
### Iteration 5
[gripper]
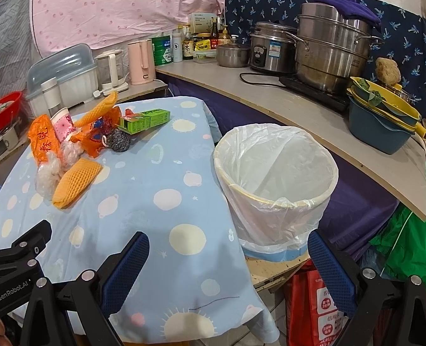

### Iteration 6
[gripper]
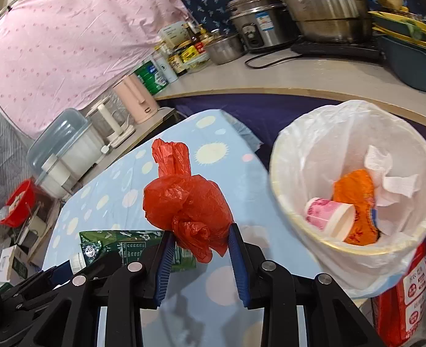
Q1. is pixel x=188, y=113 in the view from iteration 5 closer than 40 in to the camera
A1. Yes.

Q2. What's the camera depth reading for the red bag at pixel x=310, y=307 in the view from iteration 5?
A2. The red bag at pixel x=310, y=307 in the view from iteration 5 sits about 21.1 in away.

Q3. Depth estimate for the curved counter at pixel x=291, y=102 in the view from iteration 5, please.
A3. Around 21.8 in.

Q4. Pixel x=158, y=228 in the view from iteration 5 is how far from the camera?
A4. Close to 11.1 in.

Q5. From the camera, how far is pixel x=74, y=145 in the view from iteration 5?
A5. The camera is 14.5 in from pixel x=74, y=145 in the view from iteration 5.

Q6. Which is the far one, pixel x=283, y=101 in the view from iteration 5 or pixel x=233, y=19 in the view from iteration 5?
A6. Farther: pixel x=233, y=19 in the view from iteration 5

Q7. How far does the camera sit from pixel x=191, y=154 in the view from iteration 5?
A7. It's roughly 16.3 in from the lens.

